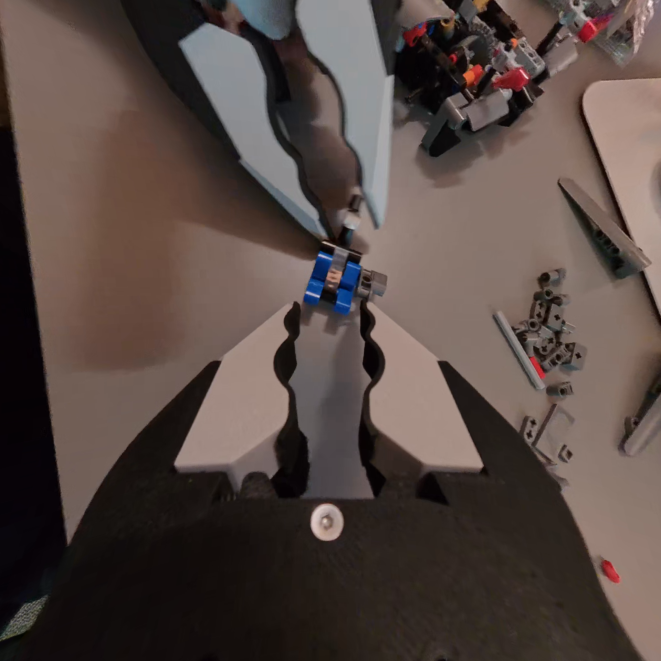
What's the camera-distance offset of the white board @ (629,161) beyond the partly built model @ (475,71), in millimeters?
45

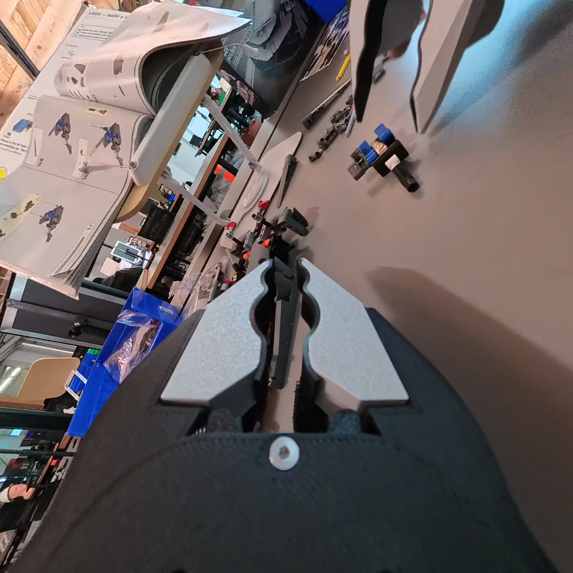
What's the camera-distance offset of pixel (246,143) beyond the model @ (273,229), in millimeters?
3751

